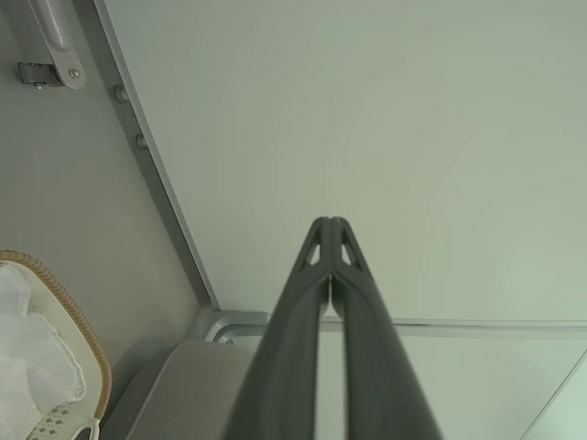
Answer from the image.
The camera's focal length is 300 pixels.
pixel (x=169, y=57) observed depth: 0.56 m
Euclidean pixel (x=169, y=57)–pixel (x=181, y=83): 0.05 m
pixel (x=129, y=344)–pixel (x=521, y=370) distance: 1.14 m
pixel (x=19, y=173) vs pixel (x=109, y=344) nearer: Pixel (x=19, y=173)
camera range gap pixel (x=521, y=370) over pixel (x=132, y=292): 0.16 m
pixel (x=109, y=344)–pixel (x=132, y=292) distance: 0.12 m
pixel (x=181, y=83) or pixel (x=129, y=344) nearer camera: Pixel (x=181, y=83)
